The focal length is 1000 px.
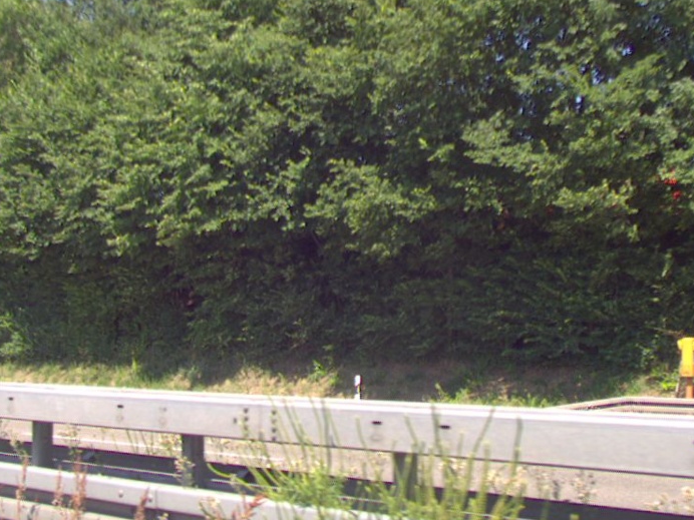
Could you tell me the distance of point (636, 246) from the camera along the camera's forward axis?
90.7ft

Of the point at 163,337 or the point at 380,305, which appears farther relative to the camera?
the point at 163,337

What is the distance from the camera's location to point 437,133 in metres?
25.5

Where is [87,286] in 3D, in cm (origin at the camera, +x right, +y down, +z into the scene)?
(-1027, 100, 3881)

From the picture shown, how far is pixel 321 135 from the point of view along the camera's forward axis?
98.5 feet

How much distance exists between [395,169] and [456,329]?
4.94 m

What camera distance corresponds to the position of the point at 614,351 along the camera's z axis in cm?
2698

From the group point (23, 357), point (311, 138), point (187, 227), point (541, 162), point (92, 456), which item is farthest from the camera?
point (23, 357)

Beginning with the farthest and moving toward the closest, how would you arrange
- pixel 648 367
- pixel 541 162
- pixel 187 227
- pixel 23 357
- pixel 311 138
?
pixel 23 357
pixel 187 227
pixel 311 138
pixel 648 367
pixel 541 162

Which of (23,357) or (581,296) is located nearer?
(581,296)

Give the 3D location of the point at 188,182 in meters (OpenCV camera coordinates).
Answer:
(-5.02, -2.35, 31.24)

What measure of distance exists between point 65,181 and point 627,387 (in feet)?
71.5

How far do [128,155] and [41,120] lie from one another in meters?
5.60

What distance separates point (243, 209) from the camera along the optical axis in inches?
1262

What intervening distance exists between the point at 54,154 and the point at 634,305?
21.5m

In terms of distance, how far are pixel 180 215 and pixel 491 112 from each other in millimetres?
13472

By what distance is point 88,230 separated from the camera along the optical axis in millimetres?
35407

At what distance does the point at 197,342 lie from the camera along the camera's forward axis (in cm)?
3548

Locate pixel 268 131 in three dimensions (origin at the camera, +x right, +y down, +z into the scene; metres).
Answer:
(-2.38, -3.70, 29.86)

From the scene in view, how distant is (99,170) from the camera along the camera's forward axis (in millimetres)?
35546

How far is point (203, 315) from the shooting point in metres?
36.4

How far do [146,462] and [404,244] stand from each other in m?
14.7
